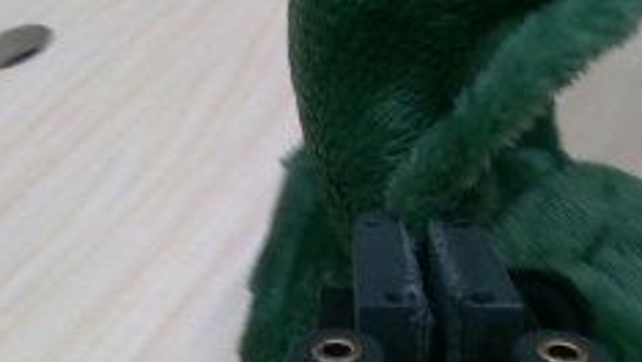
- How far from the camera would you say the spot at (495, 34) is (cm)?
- 9.3 centimetres
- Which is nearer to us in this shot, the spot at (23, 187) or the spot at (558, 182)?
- the spot at (558, 182)
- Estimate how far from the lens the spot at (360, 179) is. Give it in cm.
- 12.1 centimetres
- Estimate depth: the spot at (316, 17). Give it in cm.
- 10.9 centimetres
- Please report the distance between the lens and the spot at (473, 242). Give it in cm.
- 9.2 centimetres
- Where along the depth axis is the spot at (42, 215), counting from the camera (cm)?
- 28.2 centimetres
